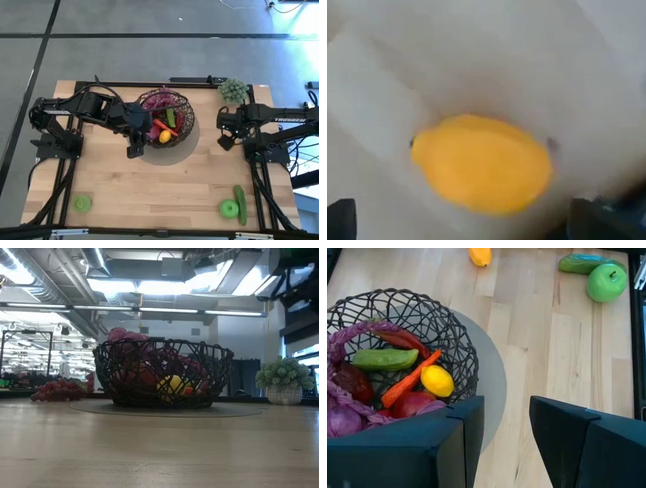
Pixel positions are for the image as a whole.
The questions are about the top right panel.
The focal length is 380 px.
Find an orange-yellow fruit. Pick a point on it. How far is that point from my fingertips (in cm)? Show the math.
Where the fingertips would meet: pixel (467, 213), depth ≈ 10.9 cm
Orange-yellow fruit: pixel (482, 165), depth ≈ 18.2 cm
Ahead = object depth - fingertip depth = 18.2 - 10.9 = 7.3 cm
Right of the fingertips ≈ 1.4 cm
Down from the fingertips ≈ -1.0 cm
Straight-line distance = √(ahead² + right² + down²) = √(7.3² + 1.4² + (-1.0)²) = 7.5 cm
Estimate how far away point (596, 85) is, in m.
0.209
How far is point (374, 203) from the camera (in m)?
0.234
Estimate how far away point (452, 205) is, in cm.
23.4
